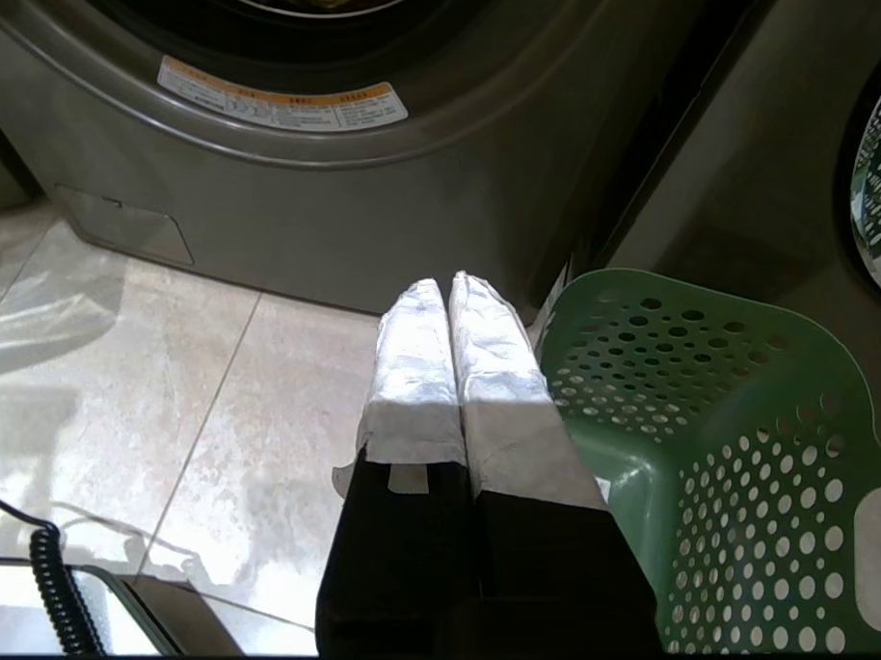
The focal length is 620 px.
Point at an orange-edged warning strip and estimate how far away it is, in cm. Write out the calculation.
Pixel: (280, 104)
Edges: (159, 84), (408, 115)
Size in the image = sqrt((408 - 159)**2 + (115 - 84)**2) = 251 px
Physical size ~ 24.7 cm
Distance = focal length * physical size / size in the image = 620 * 24.7 / 251 = 61.0 cm
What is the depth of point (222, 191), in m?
0.69
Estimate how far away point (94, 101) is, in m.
0.61
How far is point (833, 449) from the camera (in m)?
0.52
